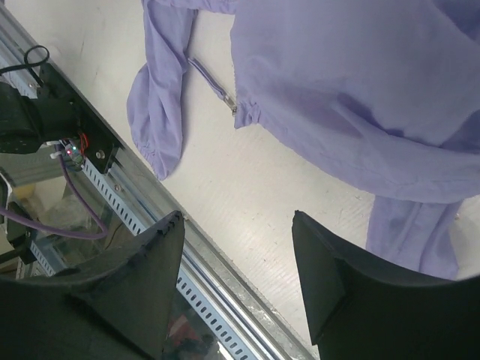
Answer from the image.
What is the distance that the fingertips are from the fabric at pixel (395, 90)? 126 millimetres
